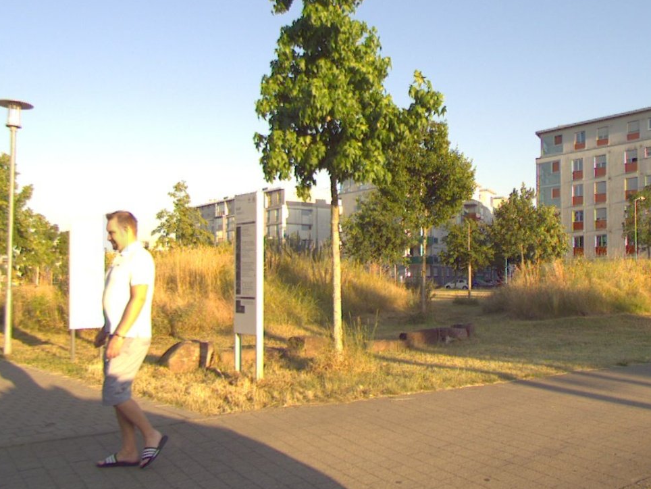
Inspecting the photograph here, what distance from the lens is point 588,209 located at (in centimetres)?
7323

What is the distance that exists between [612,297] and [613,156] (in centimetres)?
6148

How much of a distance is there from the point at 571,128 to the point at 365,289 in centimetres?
6089

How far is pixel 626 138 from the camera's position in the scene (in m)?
69.7

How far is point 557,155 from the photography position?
76860 mm

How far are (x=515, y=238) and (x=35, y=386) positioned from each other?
34.5m

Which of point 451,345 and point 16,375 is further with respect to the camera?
point 451,345

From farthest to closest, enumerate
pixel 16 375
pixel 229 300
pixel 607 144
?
pixel 607 144 → pixel 229 300 → pixel 16 375

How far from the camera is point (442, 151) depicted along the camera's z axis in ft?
64.8

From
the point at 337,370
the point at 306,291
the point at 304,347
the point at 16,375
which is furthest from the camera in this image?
the point at 306,291

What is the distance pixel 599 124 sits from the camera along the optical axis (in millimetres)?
74032

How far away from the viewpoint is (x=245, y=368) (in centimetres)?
850

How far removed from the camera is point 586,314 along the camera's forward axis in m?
16.1

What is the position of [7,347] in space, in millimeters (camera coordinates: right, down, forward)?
(-5371, 1697, 11677)

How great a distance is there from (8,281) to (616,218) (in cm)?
6937

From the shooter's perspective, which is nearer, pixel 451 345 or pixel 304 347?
pixel 304 347

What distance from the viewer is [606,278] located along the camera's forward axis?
17781 mm

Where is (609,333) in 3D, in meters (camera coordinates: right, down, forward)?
(5.84, 1.76, 13.38)

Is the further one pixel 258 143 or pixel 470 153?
pixel 470 153

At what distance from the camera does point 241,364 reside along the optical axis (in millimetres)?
9014

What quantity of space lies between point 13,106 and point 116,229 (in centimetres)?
862

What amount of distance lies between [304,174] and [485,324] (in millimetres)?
9166

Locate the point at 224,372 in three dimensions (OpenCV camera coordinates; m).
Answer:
(-1.20, 1.49, 8.15)
